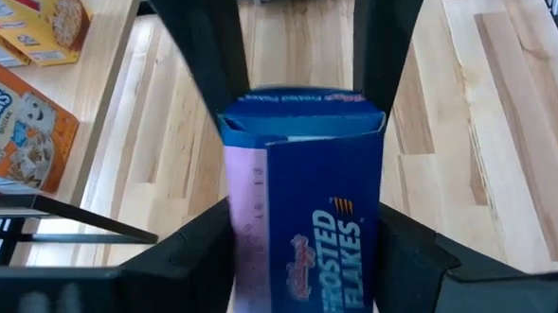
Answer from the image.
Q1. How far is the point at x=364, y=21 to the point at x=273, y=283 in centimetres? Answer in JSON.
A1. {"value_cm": 7.2}

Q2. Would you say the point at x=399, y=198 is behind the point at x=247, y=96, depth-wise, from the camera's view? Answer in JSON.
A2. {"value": true}

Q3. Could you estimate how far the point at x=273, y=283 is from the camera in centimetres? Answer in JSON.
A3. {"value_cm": 7.9}

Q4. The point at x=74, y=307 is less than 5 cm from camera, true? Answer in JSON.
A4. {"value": true}

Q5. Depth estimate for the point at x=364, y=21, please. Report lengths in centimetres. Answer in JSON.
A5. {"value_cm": 8.1}

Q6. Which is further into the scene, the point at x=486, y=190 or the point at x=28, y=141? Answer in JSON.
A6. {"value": "point at x=486, y=190"}

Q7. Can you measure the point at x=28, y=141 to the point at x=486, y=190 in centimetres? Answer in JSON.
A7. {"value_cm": 44.3}

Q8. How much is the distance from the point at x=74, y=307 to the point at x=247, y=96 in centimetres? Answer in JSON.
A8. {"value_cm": 6.2}

